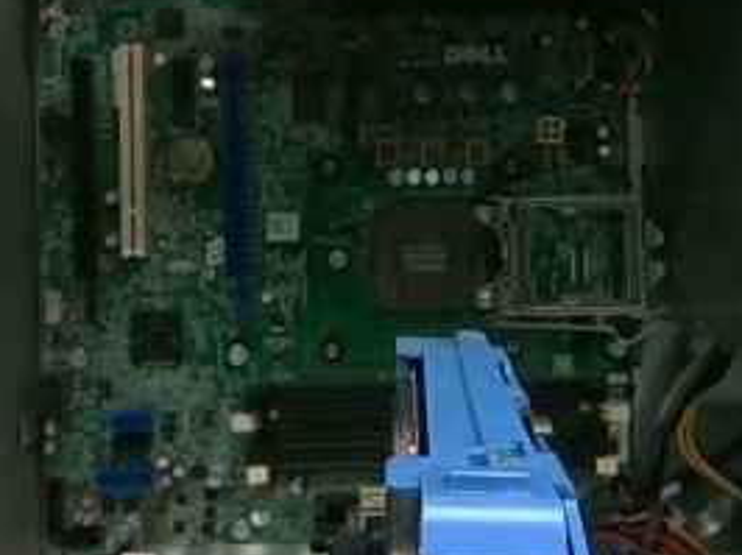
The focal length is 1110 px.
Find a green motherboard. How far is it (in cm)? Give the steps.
Location: (299, 177)
Opposite edges: (43, 253), (651, 253)
Apparent size = 651 - 43 = 608 px
Actual size ~ 24.5 cm
Distance from the camera = focal length * actual size / apparent size = 1110 * 24.5 / 608 = 44.7 cm
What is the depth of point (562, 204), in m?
0.453
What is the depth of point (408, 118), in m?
0.456
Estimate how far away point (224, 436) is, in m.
0.454
